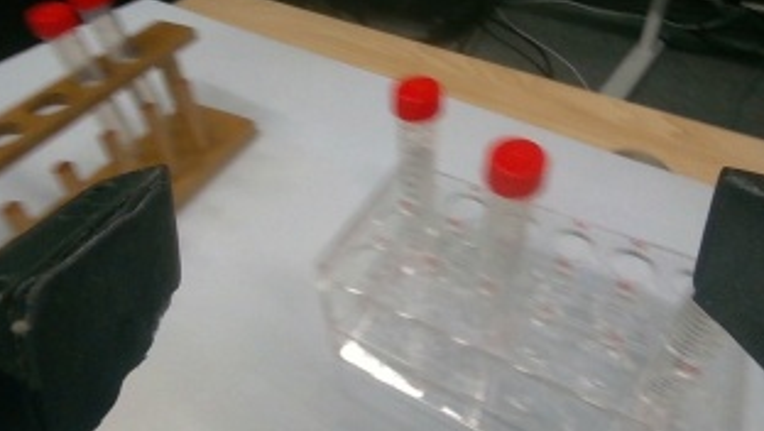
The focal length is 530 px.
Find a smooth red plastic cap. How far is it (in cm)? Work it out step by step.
Location: (517, 165)
Edges: (516, 138), (516, 197)
Apparent size = 197 - 138 = 59 px
Real size: about 2.1 cm
Depth = focal length * real size / apparent size = 530 * 2.1 / 59 = 18.9 cm
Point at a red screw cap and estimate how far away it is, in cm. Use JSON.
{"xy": [52, 18], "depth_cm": 28.0}
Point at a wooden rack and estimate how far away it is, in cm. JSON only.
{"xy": [199, 135], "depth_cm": 35.9}
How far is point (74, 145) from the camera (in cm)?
41.0
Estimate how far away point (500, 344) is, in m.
0.192
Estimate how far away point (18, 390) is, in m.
0.055
